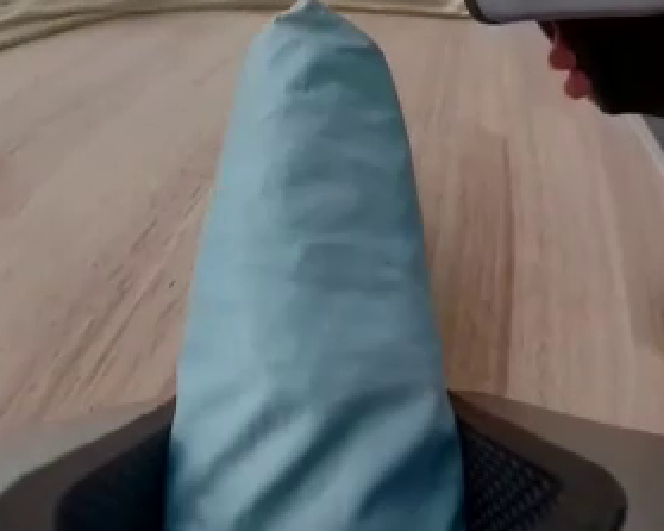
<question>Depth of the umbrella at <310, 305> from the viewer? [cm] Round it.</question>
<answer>around 10 cm</answer>
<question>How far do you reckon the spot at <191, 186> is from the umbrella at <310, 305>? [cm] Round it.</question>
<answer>around 10 cm</answer>
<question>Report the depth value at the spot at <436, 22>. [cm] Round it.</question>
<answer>around 32 cm</answer>
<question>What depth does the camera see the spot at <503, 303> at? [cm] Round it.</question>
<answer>around 16 cm</answer>
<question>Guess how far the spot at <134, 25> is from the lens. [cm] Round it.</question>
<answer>around 22 cm</answer>
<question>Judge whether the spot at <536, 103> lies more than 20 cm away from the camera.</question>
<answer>yes</answer>
